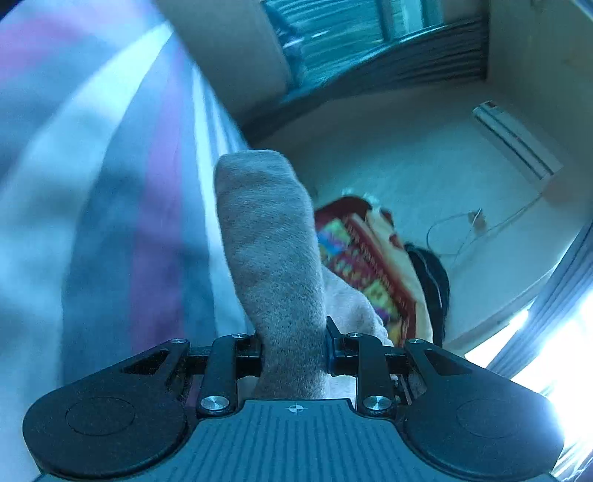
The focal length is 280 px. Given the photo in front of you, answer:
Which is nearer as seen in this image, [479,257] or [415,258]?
[415,258]

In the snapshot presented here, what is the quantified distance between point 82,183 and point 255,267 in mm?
99

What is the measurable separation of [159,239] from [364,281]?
29.98 inches

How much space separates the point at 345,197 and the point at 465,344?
1075 mm

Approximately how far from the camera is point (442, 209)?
58.10 inches

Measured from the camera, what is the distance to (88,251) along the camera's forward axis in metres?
0.096

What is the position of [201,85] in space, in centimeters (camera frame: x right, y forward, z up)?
(-24.3, 58.0, 44.4)

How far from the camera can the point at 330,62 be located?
172.4cm

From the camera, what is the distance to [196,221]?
0.232 meters

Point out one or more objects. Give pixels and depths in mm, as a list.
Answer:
- wall air conditioner (514, 141): 1426 mm
- striped bedsheet (111, 222): 119 mm
- dark garment (433, 278): 921 mm
- pants (270, 252): 131 mm
- colourful folded blanket (363, 260): 900 mm

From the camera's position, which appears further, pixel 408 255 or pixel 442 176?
pixel 442 176

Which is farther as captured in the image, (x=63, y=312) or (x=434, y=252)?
(x=434, y=252)

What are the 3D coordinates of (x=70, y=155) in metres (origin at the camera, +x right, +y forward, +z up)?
(-0.113, 0.097, 0.052)

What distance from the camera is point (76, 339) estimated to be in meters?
0.073

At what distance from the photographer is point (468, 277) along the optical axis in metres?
1.285

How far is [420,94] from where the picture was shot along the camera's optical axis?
191.8 centimetres

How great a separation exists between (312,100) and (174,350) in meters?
1.929

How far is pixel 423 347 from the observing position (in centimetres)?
9.0
